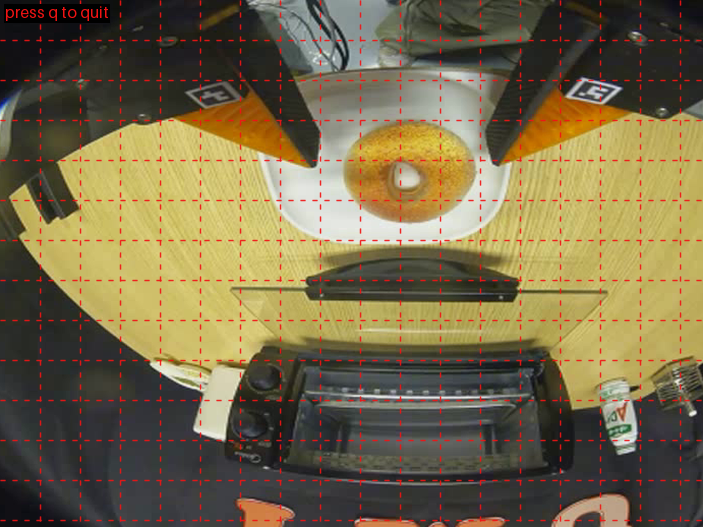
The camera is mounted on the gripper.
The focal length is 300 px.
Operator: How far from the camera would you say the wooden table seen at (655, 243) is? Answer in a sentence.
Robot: Relative to the camera, the wooden table seen at (655, 243) sits at a depth of 5.6 inches.
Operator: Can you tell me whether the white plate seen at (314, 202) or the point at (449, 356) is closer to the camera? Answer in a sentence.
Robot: Measured from the camera, the closer of the white plate seen at (314, 202) and the point at (449, 356) is the white plate seen at (314, 202).
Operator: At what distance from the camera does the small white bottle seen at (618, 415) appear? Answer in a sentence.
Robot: By my estimate, the small white bottle seen at (618, 415) is 11.7 inches from the camera.
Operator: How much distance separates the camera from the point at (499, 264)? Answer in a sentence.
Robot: The point at (499, 264) has a depth from the camera of 8.3 inches.
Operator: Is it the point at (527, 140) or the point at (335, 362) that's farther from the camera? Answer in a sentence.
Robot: Between the point at (527, 140) and the point at (335, 362), the more distant from the lens is the point at (335, 362).
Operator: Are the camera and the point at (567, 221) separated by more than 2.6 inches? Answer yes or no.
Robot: Yes
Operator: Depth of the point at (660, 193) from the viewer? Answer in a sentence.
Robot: The distance between the lens and the point at (660, 193) is 4.4 inches.
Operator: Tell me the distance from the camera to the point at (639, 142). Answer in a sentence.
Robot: The point at (639, 142) has a depth from the camera of 3.9 inches.
